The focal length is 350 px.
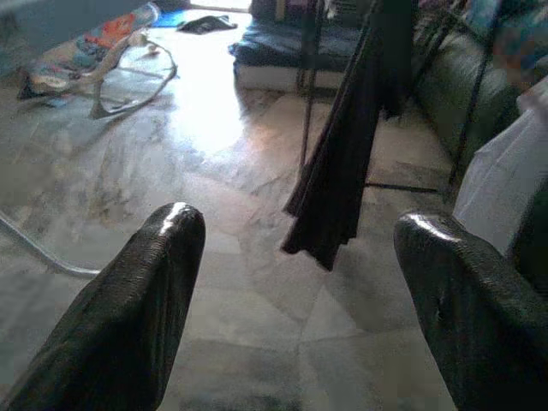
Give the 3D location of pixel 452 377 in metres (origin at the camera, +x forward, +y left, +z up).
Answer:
(0.073, -0.036, -0.036)

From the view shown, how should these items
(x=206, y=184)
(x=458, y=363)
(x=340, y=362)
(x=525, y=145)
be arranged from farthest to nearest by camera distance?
(x=206, y=184)
(x=340, y=362)
(x=525, y=145)
(x=458, y=363)

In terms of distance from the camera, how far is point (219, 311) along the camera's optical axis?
902mm

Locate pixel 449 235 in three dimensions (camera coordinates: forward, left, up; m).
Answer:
(0.079, -0.038, -0.007)

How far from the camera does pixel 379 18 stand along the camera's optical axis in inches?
23.16

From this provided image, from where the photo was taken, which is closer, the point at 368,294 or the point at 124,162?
the point at 368,294

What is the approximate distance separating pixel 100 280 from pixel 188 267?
0.027 m

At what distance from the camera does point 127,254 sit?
71 millimetres

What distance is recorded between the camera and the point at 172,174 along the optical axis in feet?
4.247

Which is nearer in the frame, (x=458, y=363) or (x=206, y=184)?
(x=458, y=363)

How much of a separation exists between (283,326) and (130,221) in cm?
58.1

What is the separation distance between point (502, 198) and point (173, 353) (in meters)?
0.795

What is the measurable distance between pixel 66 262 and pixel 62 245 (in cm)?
6.9

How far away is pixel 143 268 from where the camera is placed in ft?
0.217

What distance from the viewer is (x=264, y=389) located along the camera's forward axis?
78.9cm

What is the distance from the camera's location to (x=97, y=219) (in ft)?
3.586

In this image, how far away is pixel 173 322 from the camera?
7.7 cm

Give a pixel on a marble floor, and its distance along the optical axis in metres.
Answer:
[129, 197], 1.181 metres
